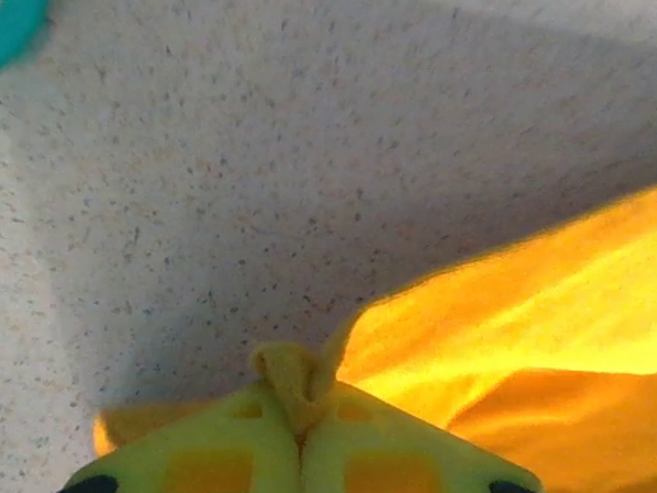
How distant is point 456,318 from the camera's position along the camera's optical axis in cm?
26.4

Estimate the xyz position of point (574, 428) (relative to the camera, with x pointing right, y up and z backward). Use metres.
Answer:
(0.119, -0.088, -0.299)

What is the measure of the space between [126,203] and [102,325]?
0.060 m

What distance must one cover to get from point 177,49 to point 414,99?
119 millimetres

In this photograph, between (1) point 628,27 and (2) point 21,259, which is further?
(1) point 628,27

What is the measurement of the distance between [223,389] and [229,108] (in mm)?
136

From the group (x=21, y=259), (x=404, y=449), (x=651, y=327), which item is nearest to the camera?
(x=404, y=449)

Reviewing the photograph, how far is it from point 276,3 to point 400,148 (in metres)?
0.094

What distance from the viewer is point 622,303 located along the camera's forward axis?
0.949 feet

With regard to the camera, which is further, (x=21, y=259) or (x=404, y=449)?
(x=21, y=259)

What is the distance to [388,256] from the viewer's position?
0.962 ft

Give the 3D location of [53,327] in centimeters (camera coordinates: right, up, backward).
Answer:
(-13.1, -3.9, -27.7)

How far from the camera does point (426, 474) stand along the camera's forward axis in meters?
0.071

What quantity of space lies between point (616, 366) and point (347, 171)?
0.162 m

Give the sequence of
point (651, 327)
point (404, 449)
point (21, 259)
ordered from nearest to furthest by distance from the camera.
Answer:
1. point (404, 449)
2. point (21, 259)
3. point (651, 327)

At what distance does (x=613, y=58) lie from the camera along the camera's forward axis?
0.302 m

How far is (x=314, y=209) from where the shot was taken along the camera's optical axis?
0.288 metres

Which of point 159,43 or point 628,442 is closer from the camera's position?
point 159,43

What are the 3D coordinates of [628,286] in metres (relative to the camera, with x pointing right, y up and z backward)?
(0.142, -0.018, -0.289)

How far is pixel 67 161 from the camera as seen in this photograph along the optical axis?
0.897 ft

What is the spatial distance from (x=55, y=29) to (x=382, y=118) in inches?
6.51

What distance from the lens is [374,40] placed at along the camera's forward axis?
288 millimetres

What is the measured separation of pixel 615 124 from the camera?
11.96 inches
